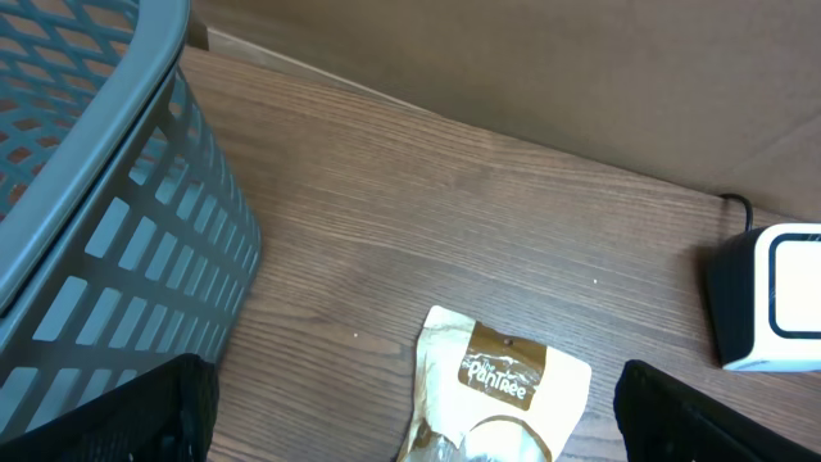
Measured sideways from the fingers, the position of the packet is 7.7 centimetres to the right.
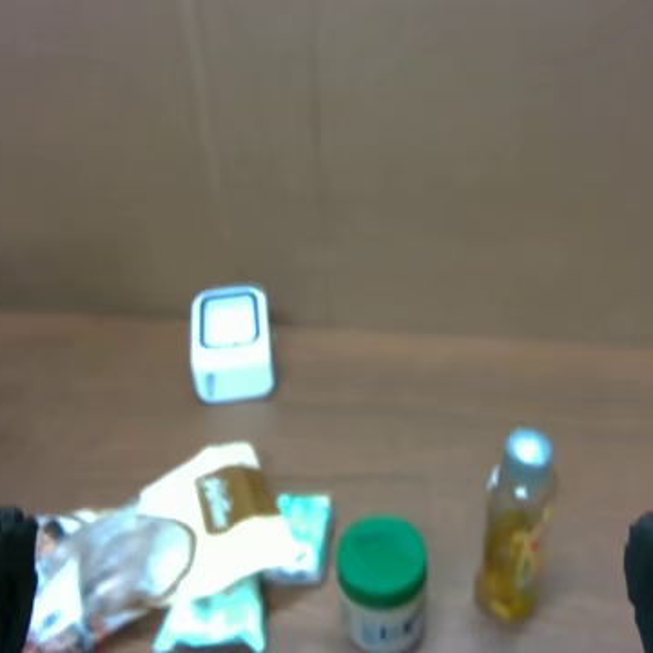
Measured sideways from the fingers, the position of the green-lidded jar at pixel <380, 545> is 2.3 centimetres to the right.
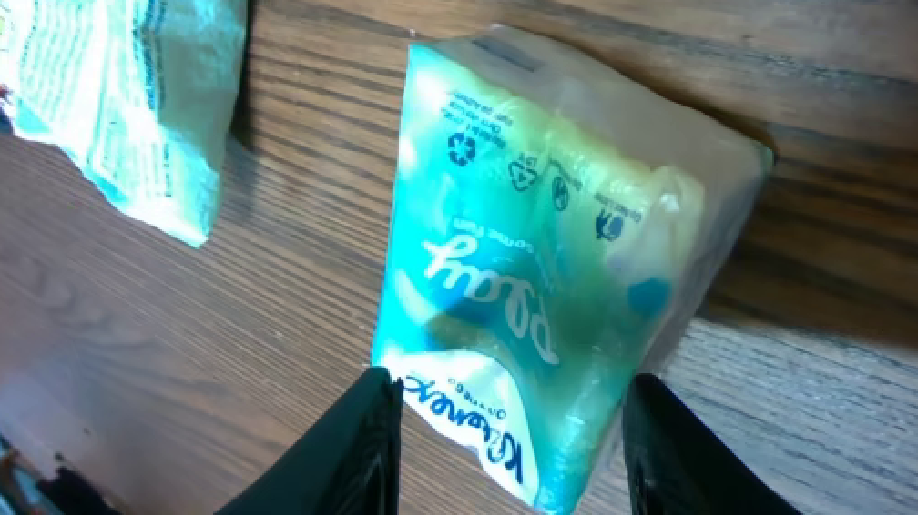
Measured sideways from the fingers, the position of the packet at pixel <572, 202> is 0.6 centimetres to the right.
